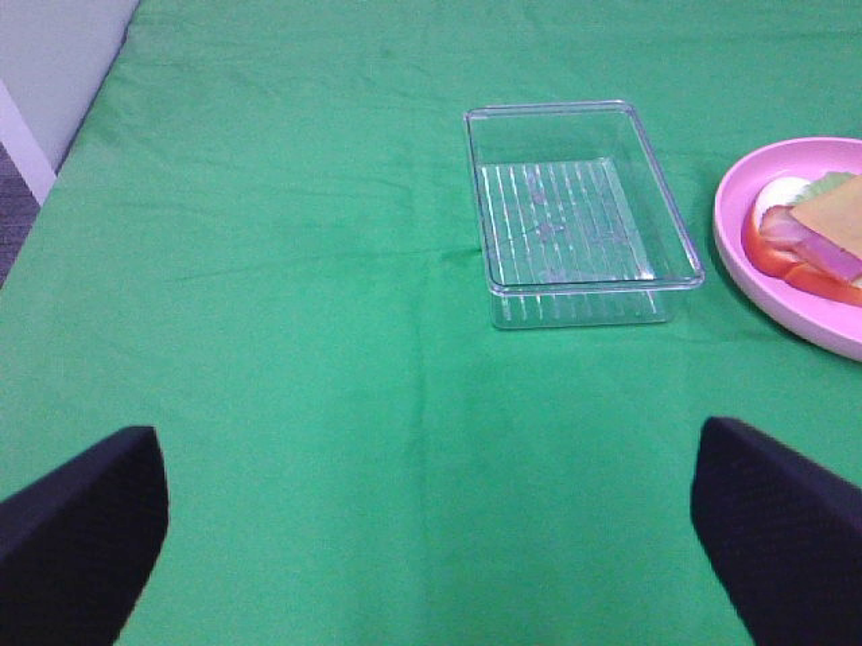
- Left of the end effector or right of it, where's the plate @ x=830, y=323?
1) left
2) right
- 2)
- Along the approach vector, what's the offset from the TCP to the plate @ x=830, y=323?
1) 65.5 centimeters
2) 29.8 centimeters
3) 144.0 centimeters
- 2)
